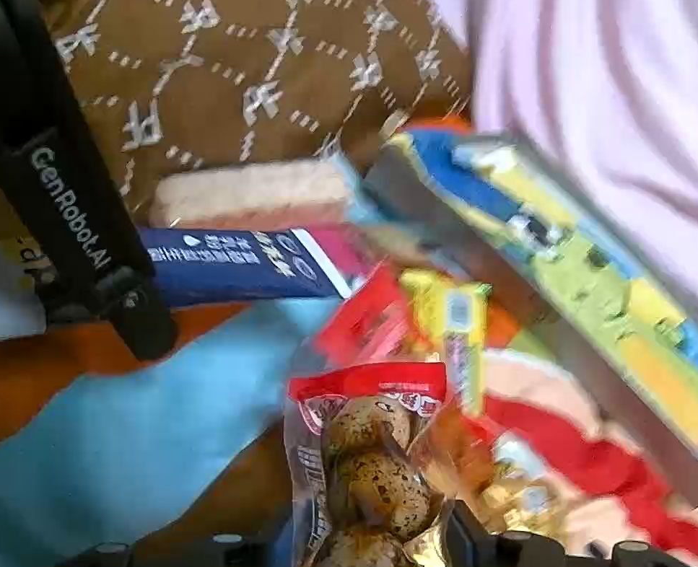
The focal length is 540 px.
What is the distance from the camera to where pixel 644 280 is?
50.1 centimetres

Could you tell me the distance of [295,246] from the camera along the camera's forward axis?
0.757 feet

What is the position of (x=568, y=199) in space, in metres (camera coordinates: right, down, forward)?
(0.233, -0.098, 0.540)

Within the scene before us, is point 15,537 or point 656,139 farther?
point 656,139

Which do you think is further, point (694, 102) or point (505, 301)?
point (694, 102)

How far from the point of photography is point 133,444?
174 mm

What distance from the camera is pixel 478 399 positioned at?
294mm

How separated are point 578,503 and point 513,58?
475 millimetres

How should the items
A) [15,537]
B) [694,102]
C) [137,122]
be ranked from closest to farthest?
[15,537] → [137,122] → [694,102]

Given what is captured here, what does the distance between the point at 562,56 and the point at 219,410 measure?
0.52 m

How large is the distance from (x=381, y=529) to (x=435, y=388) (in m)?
0.06

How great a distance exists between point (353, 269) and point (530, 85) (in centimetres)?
36.9

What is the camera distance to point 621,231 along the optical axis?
516 millimetres

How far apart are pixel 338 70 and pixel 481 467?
30.2 cm

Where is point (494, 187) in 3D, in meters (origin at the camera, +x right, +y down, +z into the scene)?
(0.140, -0.097, 0.505)

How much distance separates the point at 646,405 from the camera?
29.8 cm

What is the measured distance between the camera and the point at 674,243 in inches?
20.26

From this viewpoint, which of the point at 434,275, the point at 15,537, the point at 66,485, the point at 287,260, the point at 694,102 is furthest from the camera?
the point at 694,102

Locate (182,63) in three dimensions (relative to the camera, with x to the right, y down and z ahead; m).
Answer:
(-0.107, -0.147, 0.316)

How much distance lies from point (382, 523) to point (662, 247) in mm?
526

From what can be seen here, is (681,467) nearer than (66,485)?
No

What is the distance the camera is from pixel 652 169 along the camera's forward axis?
51.7 cm

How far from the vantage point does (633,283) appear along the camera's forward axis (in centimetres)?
49.5
